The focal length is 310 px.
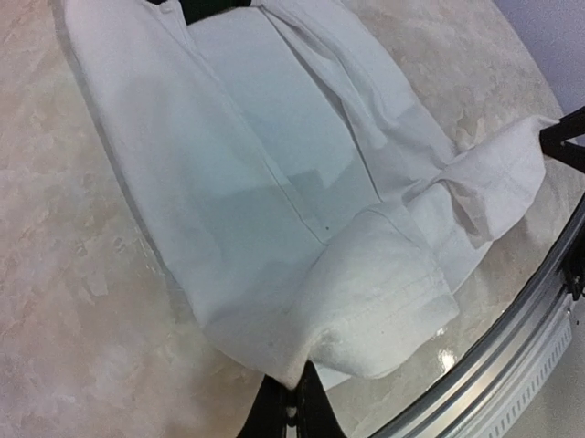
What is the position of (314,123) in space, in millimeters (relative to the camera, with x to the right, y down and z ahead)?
(19, -72, 238)

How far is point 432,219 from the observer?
0.160 meters

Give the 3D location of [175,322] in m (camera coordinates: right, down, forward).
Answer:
(-0.074, 0.070, 0.185)

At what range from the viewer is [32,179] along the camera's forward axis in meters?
0.172

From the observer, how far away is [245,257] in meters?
0.203

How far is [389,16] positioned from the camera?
299 mm

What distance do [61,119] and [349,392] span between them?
30.1cm

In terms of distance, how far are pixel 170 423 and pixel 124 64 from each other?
26.5 centimetres

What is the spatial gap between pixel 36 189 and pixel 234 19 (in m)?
0.217

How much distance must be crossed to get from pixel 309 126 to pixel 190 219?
115mm

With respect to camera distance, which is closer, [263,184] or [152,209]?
[152,209]

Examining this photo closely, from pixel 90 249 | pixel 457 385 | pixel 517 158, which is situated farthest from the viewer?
pixel 457 385

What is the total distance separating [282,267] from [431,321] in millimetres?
108

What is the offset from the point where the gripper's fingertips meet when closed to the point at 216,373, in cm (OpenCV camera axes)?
(-4.9, 5.3, 9.2)

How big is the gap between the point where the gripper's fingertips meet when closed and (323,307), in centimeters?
2.6

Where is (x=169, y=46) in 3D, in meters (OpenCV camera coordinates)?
(-0.098, -0.137, 0.214)

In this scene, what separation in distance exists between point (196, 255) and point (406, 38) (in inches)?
12.33

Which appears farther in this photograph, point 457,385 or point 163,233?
point 457,385

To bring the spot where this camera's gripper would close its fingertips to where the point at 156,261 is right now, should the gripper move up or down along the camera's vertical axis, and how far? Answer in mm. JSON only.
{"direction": "up", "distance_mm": 22}

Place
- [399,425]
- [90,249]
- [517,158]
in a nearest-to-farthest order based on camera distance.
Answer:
[517,158], [90,249], [399,425]

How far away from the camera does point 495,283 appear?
0.864 ft

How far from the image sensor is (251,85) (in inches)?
9.06

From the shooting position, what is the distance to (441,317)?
131 mm

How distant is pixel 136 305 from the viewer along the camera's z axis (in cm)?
18.0

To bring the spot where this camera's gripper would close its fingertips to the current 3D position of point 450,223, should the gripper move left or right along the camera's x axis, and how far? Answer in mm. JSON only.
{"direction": "right", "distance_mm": 90}

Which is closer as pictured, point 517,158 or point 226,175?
point 517,158

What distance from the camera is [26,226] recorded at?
0.166 metres
